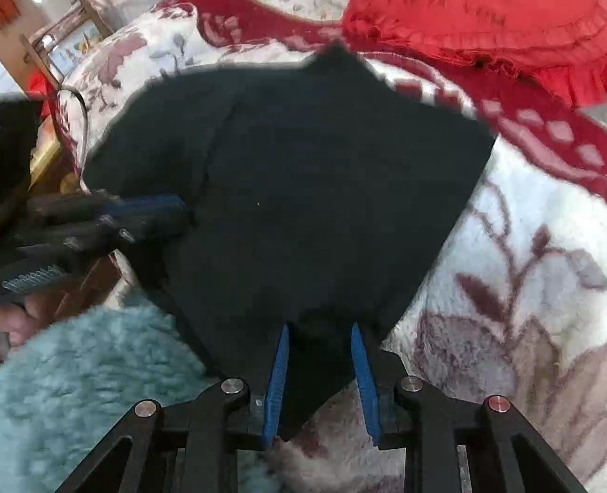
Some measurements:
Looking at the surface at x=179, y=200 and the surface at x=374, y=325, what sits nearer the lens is the surface at x=374, y=325.
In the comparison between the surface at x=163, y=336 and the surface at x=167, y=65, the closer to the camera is the surface at x=163, y=336.
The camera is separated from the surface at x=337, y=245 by 0.121 m.
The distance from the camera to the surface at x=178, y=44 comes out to 0.390 m.
